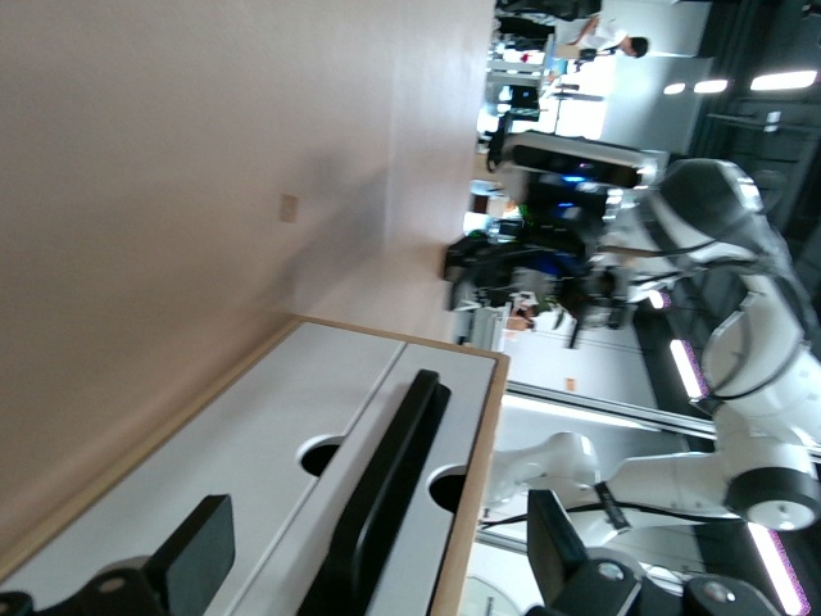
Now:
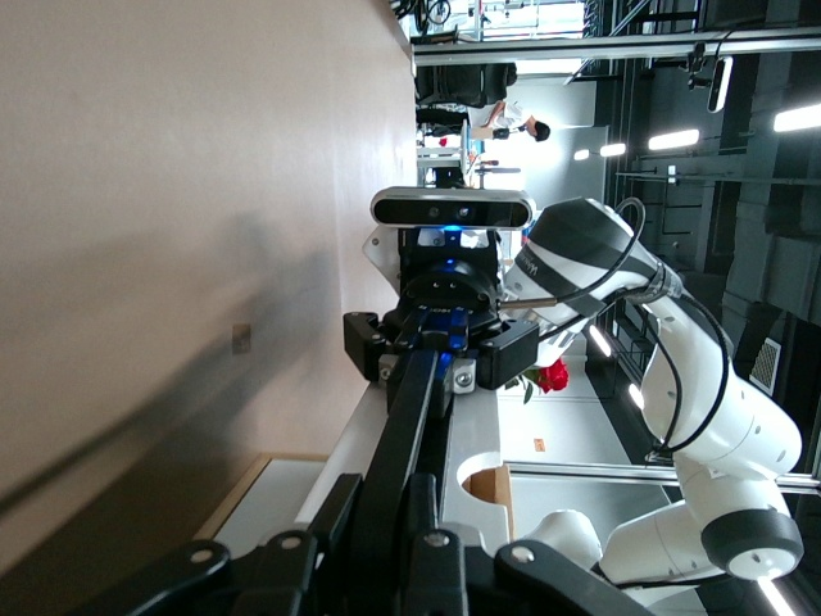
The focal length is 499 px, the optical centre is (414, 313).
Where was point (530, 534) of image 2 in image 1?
[536, 445]
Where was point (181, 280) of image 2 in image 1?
[240, 142]
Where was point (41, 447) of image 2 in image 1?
[121, 254]
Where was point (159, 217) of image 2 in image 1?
[225, 80]
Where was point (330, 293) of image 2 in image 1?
[377, 187]
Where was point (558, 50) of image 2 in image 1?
out of view
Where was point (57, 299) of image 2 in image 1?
[138, 135]
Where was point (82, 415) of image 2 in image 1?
[152, 238]
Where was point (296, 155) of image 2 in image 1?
[359, 43]
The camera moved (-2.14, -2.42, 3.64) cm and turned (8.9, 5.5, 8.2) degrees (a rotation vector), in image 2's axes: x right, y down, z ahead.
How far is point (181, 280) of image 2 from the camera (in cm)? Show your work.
In image 1: (240, 142)
Lens distortion: small
Without the rotation = (240, 142) rotated by (-8.9, -5.5, -8.2) degrees = (174, 249)
Shift in y = 249 - 280 = -31 px
Pixels from centre = 249 - 313 = -64 px
Depth = (focal length · move down - pixels from centre · move ahead) / shift = (499 · (-2.42) - (-64) · 3.64) / (-31) = (-1207.58 - (-232.96)) / (-31) = -974.62 / (-31) = 31.4 cm
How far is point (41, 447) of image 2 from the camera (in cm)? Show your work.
In image 1: (121, 254)
Lens distortion: small
Without the rotation = (121, 254) rotated by (-8.9, -5.5, -8.2) degrees = (52, 379)
Shift in y = 379 - 447 = -68 px
Pixels from centre = 379 - 313 = 66 px
Depth = (focal length · move down - pixels from centre · move ahead) / shift = (499 · (-2.42) - 66 · 3.64) / (-68) = (-1207.58 - 240.24) / (-68) = -1447.82 / (-68) = 21.3 cm
